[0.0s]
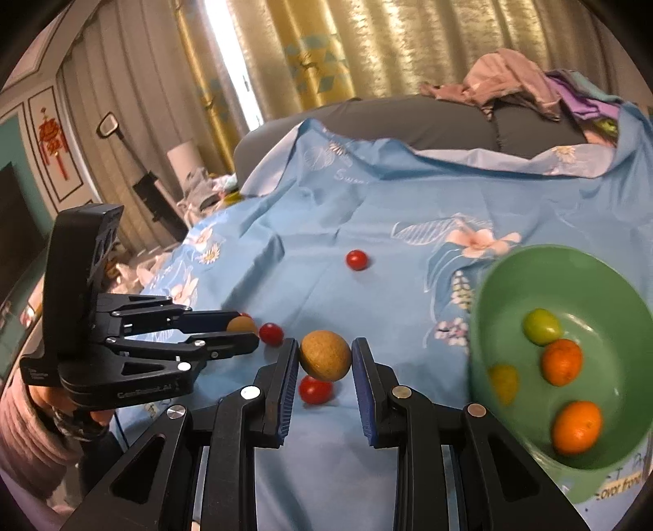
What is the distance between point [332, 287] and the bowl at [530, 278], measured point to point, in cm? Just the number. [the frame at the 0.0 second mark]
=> 23.4
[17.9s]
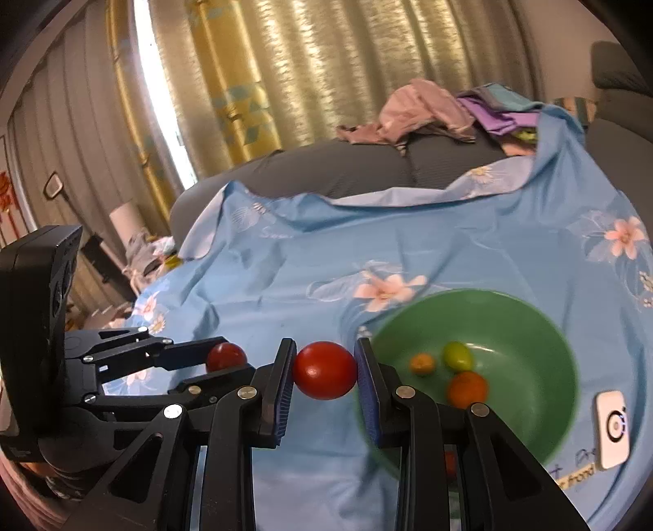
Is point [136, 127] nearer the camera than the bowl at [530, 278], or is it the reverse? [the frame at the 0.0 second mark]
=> bowl at [530, 278]
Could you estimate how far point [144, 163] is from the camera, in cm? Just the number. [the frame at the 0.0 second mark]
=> 121.8
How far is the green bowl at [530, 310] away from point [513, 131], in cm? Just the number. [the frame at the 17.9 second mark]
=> 51.5
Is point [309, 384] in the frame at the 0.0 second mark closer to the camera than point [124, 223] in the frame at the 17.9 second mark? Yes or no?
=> Yes
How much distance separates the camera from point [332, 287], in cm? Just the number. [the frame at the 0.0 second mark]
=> 32.2
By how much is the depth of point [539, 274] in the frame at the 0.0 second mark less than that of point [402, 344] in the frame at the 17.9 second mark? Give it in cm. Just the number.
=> 7.5
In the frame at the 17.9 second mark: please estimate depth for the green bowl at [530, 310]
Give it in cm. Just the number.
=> 18.7
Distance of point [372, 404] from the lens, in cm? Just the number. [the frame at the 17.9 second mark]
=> 7.6
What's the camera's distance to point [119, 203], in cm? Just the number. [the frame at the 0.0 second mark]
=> 151.0
